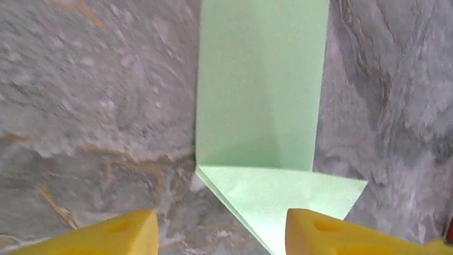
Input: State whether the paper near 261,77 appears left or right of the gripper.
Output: right
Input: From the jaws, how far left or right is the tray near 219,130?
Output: not in the image
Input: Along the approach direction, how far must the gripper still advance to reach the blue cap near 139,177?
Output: blue cap not visible
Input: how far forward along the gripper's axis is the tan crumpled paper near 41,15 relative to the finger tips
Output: not in frame
